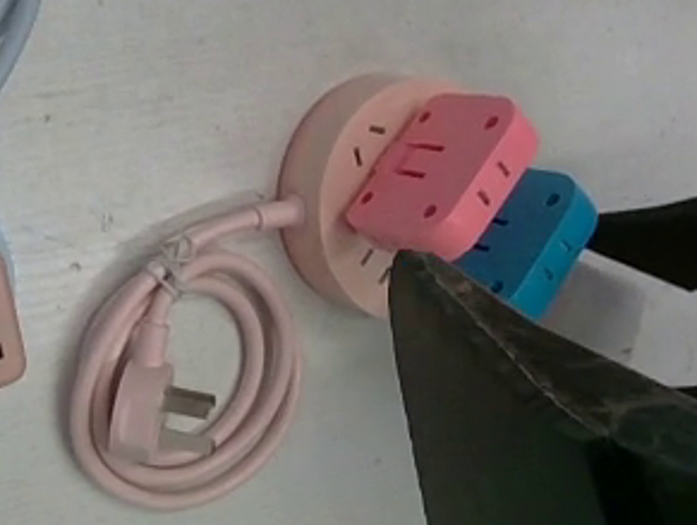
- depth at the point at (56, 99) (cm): 32.1
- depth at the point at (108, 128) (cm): 33.4
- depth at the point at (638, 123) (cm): 50.8
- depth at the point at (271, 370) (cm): 39.9
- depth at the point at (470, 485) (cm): 11.2
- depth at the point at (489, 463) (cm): 10.5
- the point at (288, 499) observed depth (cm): 41.7
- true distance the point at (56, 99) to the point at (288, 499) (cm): 20.1
